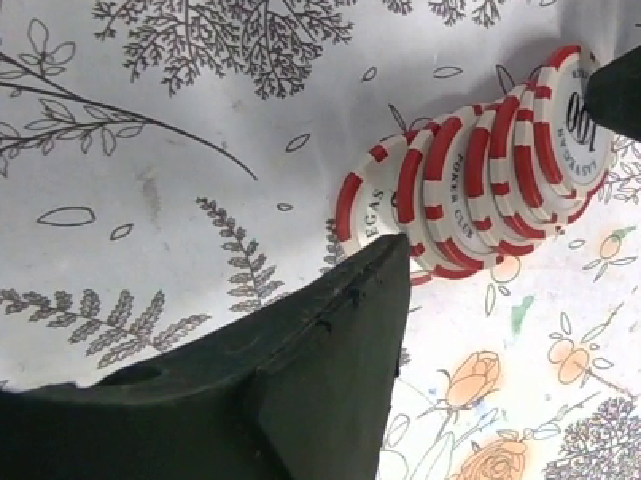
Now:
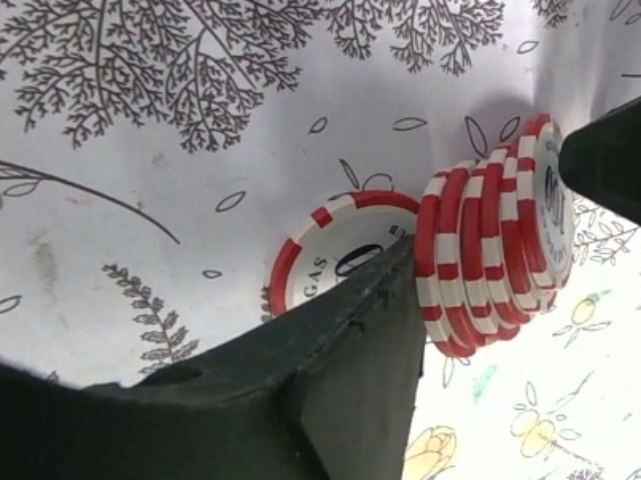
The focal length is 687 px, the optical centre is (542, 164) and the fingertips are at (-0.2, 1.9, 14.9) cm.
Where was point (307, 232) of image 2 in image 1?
[366, 167]
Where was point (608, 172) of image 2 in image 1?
[629, 104]
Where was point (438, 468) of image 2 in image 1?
[484, 390]
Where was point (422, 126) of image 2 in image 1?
[458, 74]
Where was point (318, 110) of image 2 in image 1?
[369, 60]
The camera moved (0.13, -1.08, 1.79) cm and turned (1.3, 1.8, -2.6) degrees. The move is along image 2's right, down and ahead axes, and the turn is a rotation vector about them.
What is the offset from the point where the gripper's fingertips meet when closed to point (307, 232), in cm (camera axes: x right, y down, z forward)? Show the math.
Match in image 1: (366, 167)
Lens distortion: small
Without the rotation = (366, 167) rotated by (-1.3, -1.8, 2.6) degrees = (342, 174)
Shift in y = 174 - 232 = -58 px
Pixels from centre = 174 - 164 = 10 px
Depth = (focal length × move down - pixels from centre × move ahead) / shift = (687 × (-1.08) - 10 × 1.79) / (-58) = (-741.96 - 17.9) / (-58) = -759.86 / (-58) = 13.1 cm
Right of the camera = (x - centre x) × depth / focal length = (307 - 542) × 13.1 / 687 = -4.5 cm
Down from the camera = (y - centre y) × depth / focal length = (232 - 164) × 13.1 / 687 = 1.3 cm
From the fingertips = (right, down, depth) - fingertips = (-4.5, 1.3, 13.1) - (-0.2, 1.9, 14.9) = (-4.3, -0.6, -1.8) cm
Would closing now pinch that exact spot? maybe
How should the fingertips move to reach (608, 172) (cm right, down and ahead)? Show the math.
Match in image 1: (629, 104)
Lens distortion: small
Without the rotation = (629, 104) rotated by (-1.3, -1.8, 2.6) degrees = (609, 123)
Shift in y = 123 - 172 = -49 px
Pixels from centre = 123 - 164 = -41 px
Depth = (focal length × move down - pixels from centre × move ahead) / shift = (687 × (-1.08) - (-41) × 1.79) / (-49) = (-741.96 - (-73.39)) / (-49) = -668.57 / (-49) = 13.6 cm
Right of the camera = (x - centre x) × depth / focal length = (608 - 542) × 13.6 / 687 = 1.3 cm
Down from the camera = (y - centre y) × depth / focal length = (172 - 164) × 13.6 / 687 = 0.2 cm
From the fingertips = (right, down, depth) - fingertips = (1.3, 0.2, 13.6) - (-0.2, 1.9, 14.9) = (1.5, -1.7, -1.3) cm
Would closing now pinch that exact spot? no
